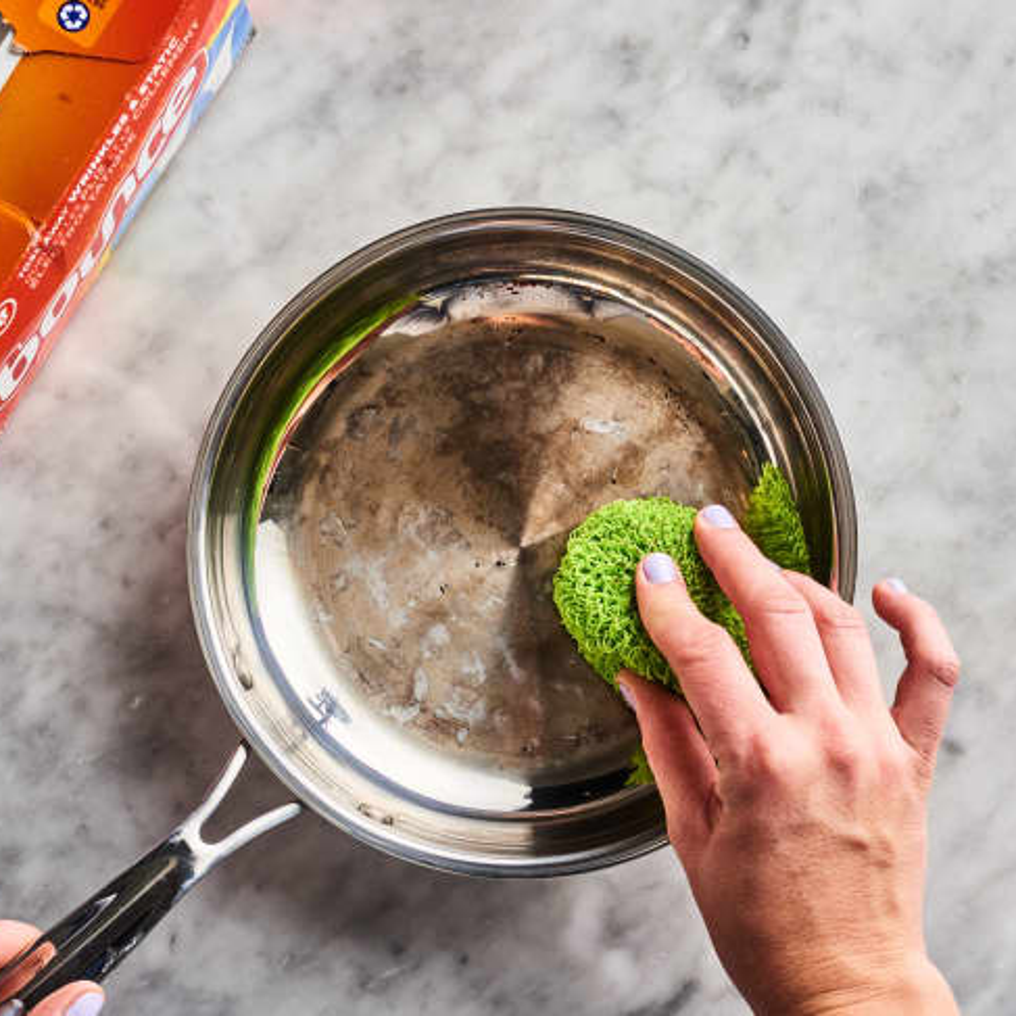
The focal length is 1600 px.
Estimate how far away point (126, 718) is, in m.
0.630
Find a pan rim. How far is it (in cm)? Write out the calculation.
Position in the image: (230, 414)
Opposite edges: (274, 770), (668, 245)
Apparent size = √((668 − 274)² + (770 − 245)²) = 656 px
Actual size ≈ 24.0 cm
Distance = focal length × actual size ÷ apparent size = 1600 × 24.0 ÷ 656 = 58.5 cm
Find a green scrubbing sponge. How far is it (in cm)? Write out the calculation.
Position in the image: (672, 535)
Opposite edges: (568, 631), (789, 493)
Apparent size = √((789 − 568)² + (631 − 493)²) = 261 px
Actual size ≈ 9.3 cm
Distance = focal length × actual size ÷ apparent size = 1600 × 9.3 ÷ 261 = 57.0 cm
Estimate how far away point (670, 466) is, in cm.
62.9
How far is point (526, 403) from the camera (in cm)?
62.8
